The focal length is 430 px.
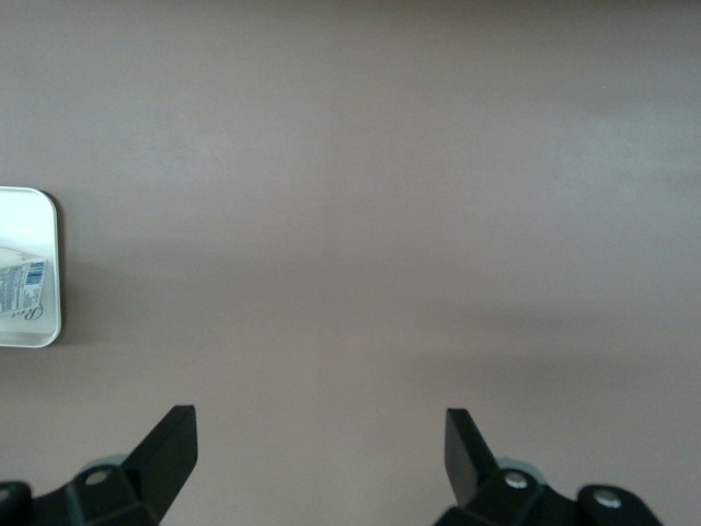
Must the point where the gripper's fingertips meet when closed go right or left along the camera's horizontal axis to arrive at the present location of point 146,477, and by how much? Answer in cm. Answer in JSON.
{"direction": "left", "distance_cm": 4.5}

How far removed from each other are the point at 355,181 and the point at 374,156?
41mm

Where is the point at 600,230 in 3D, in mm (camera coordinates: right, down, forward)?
(335, -46, 569)

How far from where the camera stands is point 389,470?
617 millimetres

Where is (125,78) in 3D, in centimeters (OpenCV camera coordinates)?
(-29.7, -24.3, 54.7)

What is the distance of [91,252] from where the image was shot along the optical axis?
57.7 centimetres

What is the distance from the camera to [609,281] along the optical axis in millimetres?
578

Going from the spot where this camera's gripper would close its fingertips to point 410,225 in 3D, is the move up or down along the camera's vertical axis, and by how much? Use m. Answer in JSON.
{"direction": "up", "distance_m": 0.113}

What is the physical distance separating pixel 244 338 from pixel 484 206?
374mm

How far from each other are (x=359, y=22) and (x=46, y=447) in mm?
740

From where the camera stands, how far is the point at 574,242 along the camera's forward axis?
0.571 meters

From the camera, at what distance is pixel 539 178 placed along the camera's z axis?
0.560 meters

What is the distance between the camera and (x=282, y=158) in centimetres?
55.9

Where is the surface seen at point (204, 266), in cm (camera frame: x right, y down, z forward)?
(-20.4, 0.3, 57.9)

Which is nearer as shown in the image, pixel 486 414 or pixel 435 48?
pixel 435 48

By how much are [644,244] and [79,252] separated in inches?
30.41

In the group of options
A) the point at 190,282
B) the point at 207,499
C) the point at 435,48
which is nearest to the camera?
the point at 435,48

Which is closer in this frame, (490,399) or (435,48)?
(435,48)

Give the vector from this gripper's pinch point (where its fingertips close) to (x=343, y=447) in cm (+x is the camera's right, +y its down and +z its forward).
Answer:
(-0.4, 20.5, 44.9)

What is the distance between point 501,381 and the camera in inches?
23.53

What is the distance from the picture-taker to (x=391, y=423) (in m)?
0.607

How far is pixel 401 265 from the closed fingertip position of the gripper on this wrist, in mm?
424

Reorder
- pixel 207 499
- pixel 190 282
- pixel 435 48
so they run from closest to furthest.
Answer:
pixel 435 48 < pixel 190 282 < pixel 207 499

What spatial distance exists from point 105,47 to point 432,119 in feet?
1.418

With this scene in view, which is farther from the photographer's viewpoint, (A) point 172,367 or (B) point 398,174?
(A) point 172,367

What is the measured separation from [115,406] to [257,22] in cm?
56.3

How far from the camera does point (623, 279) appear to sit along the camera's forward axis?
0.578m
